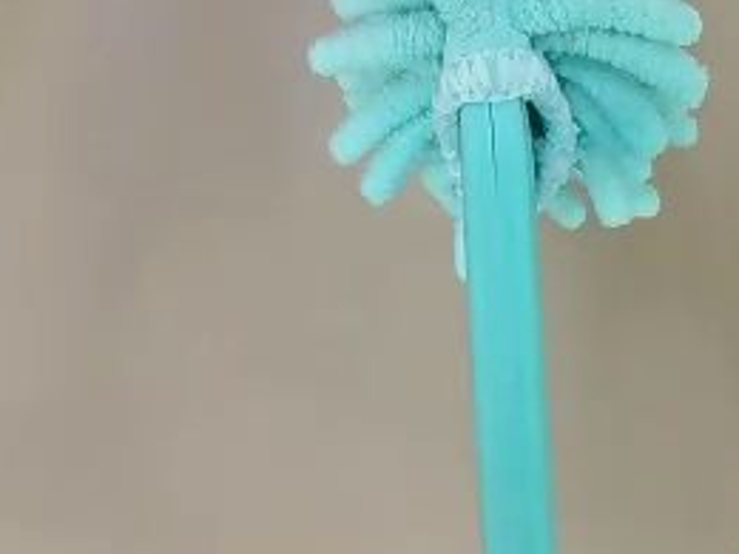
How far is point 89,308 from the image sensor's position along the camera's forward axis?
17.46 inches

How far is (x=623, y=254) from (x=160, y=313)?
0.195 meters

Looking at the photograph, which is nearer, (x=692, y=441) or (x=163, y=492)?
(x=692, y=441)

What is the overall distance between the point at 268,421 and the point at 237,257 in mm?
75

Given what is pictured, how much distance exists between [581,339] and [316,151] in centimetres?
12.8

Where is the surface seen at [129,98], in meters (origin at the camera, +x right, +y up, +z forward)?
(-0.098, 0.074, 0.410)

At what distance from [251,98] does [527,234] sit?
283 mm

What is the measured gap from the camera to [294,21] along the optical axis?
38.8 centimetres

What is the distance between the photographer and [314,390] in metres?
0.435

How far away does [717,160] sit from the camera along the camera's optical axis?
1.221 ft

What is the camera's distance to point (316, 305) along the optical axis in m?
0.422

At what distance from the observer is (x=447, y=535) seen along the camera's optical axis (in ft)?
1.458

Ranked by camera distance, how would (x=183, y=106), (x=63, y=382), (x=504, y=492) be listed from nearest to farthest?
(x=504, y=492) → (x=183, y=106) → (x=63, y=382)

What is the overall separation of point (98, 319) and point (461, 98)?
0.340m

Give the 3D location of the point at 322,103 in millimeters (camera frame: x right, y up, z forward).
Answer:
(-19, 67, 396)

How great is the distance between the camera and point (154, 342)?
44.3 centimetres

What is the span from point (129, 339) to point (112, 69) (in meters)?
0.117

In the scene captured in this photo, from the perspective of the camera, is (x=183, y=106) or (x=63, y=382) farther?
(x=63, y=382)

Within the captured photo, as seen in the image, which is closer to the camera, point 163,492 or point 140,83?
point 140,83

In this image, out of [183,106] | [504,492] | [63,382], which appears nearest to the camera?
[504,492]

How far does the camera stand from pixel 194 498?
0.464 m

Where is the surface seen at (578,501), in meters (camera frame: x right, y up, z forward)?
(0.089, -0.095, 0.427)

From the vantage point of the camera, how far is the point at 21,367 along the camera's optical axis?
1.513 ft
